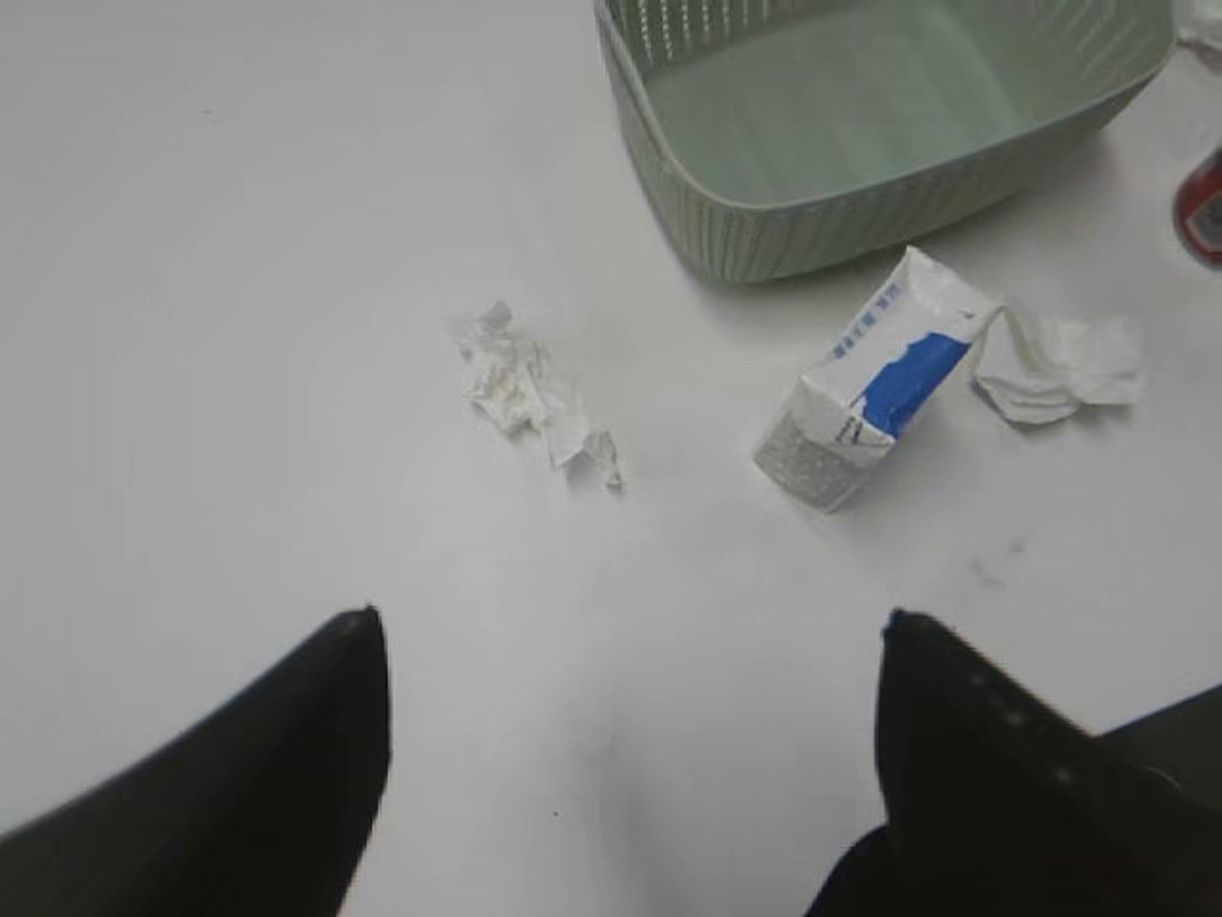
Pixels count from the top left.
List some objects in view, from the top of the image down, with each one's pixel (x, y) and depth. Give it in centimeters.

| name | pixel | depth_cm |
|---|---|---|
| green plastic basket | [768, 140] | 45.5 |
| crumpled white tissue | [1033, 369] | 40.2 |
| crumpled white tissue | [514, 383] | 39.3 |

